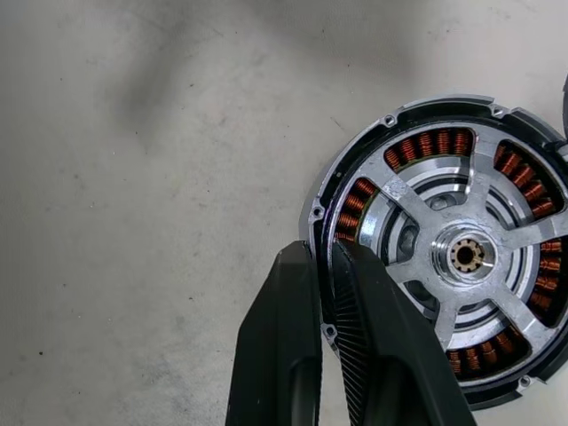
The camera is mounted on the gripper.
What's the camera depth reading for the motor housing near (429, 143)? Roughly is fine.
101mm
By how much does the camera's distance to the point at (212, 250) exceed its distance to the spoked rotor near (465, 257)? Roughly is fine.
24mm
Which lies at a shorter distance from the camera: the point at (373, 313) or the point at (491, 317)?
the point at (373, 313)
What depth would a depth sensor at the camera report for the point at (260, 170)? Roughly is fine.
120mm
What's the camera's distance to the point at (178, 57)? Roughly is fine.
117mm
